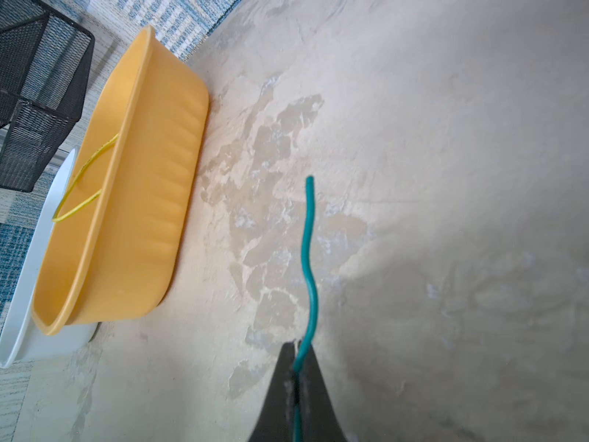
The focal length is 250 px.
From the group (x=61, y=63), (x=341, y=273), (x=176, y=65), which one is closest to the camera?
(x=341, y=273)

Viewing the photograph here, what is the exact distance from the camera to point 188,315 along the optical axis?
18.6cm

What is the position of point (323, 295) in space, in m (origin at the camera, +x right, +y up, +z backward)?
(0.014, -0.033, -0.119)

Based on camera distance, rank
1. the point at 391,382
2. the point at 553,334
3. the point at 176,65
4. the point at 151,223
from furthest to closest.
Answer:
the point at 176,65 > the point at 151,223 > the point at 391,382 > the point at 553,334

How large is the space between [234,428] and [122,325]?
18.7 cm

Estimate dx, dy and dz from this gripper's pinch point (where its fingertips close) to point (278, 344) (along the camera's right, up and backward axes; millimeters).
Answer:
(-8, -10, -34)

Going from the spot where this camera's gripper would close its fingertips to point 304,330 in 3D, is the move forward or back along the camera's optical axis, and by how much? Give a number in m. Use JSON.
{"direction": "forward", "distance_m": 0.026}

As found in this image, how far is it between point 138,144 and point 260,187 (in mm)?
98

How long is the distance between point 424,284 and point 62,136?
439mm

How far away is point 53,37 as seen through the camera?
0.319 meters

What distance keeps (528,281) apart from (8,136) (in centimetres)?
50.7

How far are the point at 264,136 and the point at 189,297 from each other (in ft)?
0.413

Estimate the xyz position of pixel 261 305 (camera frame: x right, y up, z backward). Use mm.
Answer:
(-19, -45, -142)

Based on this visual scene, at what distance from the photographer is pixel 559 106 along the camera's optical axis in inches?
3.19

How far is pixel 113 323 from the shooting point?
0.269 metres

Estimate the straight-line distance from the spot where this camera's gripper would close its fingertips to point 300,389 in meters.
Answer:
0.024

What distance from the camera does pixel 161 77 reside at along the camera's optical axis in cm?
19.8

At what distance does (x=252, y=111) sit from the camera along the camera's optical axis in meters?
0.198

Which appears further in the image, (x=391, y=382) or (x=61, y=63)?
(x=61, y=63)

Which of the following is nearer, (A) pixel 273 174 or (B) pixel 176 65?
(A) pixel 273 174

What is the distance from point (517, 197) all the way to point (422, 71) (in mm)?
68

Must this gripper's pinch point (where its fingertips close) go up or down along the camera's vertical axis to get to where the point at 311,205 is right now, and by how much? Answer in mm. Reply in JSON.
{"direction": "up", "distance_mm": 57}

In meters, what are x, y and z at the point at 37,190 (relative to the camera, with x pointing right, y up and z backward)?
(-0.582, 0.064, -0.566)

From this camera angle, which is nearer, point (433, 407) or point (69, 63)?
point (433, 407)

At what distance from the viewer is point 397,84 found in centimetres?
12.1

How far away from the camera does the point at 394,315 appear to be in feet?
0.320

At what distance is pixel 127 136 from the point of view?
176 mm
